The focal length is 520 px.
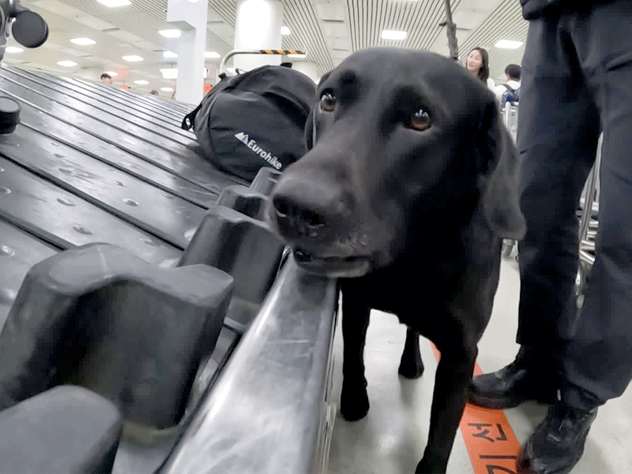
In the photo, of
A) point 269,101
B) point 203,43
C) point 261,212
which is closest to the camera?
point 261,212

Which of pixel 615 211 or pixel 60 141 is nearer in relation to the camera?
pixel 615 211

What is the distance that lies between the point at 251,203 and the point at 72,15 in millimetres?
14237

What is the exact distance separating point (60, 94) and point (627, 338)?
8.71ft

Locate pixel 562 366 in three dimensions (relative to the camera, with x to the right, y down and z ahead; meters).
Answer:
(0.70, 0.37, 1.49)

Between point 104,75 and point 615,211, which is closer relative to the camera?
point 615,211

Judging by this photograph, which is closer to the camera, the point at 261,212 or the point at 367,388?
the point at 261,212

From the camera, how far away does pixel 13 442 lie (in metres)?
0.32

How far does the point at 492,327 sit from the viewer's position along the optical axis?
7.75ft

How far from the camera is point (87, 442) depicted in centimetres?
33

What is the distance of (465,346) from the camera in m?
1.08

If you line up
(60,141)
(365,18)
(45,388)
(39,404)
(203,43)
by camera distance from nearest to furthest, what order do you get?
(39,404) < (45,388) < (60,141) < (203,43) < (365,18)

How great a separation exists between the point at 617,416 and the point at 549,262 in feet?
1.99

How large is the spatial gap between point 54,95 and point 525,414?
2481 mm

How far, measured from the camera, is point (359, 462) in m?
1.31

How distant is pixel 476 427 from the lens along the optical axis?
1543 mm

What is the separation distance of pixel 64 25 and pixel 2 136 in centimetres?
1513

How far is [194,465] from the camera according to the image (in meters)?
0.33

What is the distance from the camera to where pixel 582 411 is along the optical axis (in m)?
1.33

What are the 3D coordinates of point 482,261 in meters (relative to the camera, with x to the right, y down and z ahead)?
(0.33, 0.05, 1.05)

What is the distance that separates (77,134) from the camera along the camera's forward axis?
1759mm

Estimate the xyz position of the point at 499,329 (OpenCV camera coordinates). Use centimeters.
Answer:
(82, 42, 235)

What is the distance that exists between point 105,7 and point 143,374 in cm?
1354
